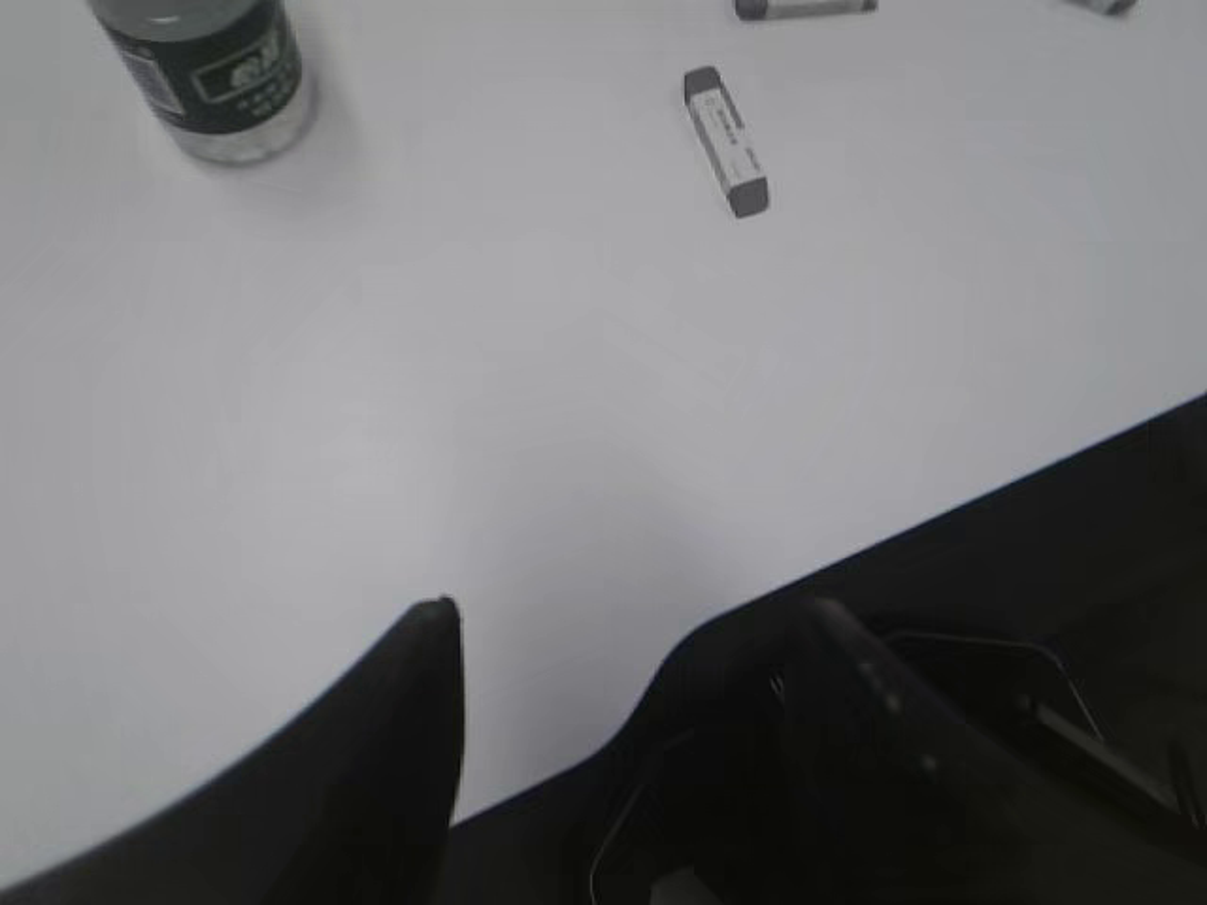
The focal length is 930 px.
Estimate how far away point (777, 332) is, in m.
0.37
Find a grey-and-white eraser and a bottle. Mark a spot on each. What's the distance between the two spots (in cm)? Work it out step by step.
Grey-and-white eraser: at (706, 95), depth ≈ 38.5 cm
Bottle: at (215, 65), depth ≈ 30.9 cm
Difference in the image plane ≈ 17.1 cm
Depth difference = 38.5 - 30.9 = 7.6 cm
Distance = √(difference in the image plane² + depth difference²) = √(17.1² + 7.6²) = 18.7 cm
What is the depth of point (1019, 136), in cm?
40.4
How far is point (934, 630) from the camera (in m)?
0.35
